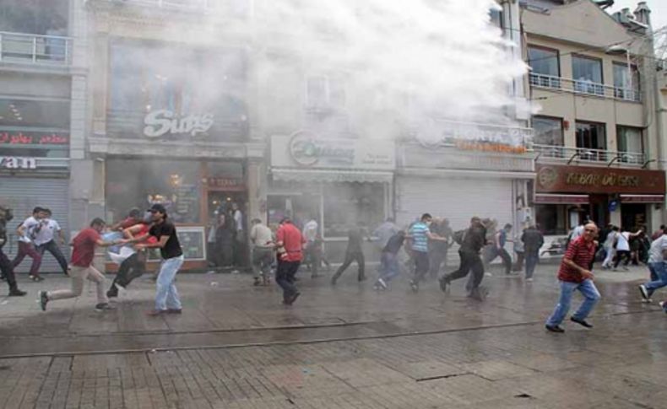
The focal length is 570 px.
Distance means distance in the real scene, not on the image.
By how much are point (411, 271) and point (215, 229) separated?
16.0ft

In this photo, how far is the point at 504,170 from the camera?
57.2 feet

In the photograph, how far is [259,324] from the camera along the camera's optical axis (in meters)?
7.44

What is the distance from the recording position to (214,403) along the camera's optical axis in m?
4.30

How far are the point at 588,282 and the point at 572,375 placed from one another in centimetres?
241

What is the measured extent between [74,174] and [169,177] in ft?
6.96

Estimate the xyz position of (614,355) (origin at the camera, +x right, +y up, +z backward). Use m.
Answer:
(2.99, -1.61, -6.05)

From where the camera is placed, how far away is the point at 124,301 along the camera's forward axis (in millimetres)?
8906

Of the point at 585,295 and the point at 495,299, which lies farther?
the point at 495,299

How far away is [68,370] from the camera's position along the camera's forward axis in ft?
16.5

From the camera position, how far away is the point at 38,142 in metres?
13.0

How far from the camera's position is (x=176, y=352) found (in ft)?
19.1

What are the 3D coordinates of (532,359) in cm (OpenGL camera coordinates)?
(203, -159, -581)

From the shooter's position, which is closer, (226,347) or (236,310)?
(226,347)

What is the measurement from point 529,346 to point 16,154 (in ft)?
38.0

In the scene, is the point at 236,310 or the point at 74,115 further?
the point at 74,115

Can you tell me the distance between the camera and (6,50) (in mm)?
12203

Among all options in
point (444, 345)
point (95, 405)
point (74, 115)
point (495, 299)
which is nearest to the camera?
point (95, 405)

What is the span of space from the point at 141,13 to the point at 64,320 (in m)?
6.77

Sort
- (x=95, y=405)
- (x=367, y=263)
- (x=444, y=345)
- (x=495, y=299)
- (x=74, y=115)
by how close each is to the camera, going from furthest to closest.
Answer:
(x=367, y=263) → (x=74, y=115) → (x=495, y=299) → (x=444, y=345) → (x=95, y=405)

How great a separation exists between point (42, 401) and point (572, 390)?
420cm

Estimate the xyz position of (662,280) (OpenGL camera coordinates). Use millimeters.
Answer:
(5588, -1291, -9648)

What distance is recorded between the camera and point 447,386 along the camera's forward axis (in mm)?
4824
